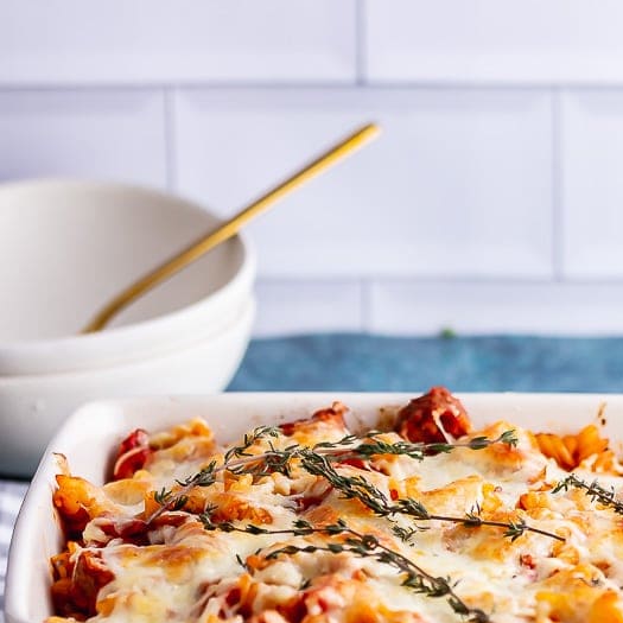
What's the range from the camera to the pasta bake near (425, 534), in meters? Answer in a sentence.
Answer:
The pasta bake near (425, 534) is at a depth of 0.786 meters.
